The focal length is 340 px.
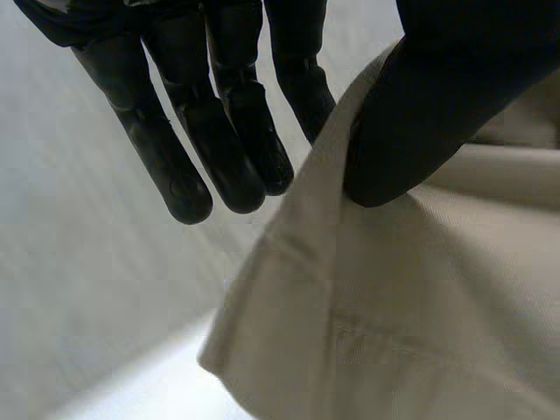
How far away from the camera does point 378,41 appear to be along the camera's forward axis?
29.96 inches

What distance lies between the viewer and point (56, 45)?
0.485 m

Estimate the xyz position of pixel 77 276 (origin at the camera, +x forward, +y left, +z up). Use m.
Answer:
(0.476, 0.284, -0.088)

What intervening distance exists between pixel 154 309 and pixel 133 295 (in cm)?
3.8

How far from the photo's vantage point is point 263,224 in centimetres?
60.8

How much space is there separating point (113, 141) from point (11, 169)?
0.431 feet

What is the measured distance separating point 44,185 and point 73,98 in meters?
0.132

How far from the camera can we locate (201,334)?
1.670ft

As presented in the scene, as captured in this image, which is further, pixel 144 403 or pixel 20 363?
pixel 20 363

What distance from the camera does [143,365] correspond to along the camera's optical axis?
50.1 cm

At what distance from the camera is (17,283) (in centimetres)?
44.5

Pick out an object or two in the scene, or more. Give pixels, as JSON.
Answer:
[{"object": "tan cloth", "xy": [394, 306]}]

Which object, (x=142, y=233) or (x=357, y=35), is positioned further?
(x=357, y=35)

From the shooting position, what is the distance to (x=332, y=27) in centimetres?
70.5

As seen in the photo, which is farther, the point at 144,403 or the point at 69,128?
the point at 69,128

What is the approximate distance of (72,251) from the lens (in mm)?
475

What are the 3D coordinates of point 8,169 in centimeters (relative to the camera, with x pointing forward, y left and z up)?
(45.0, 36.0, 5.8)

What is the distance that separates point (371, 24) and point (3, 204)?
0.760 metres
